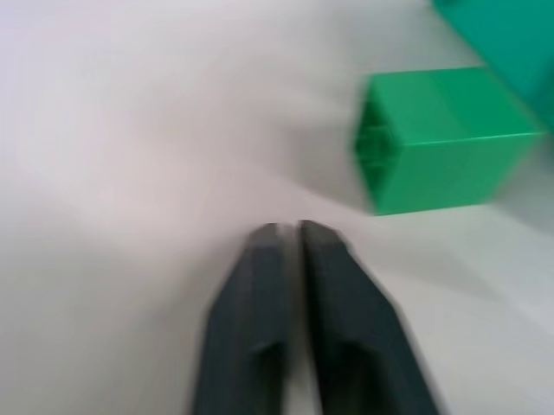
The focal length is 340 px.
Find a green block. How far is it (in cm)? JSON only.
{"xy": [443, 134], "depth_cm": 9.1}
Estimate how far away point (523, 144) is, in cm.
9.3
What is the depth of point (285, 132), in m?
0.132
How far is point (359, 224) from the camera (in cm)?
11.0
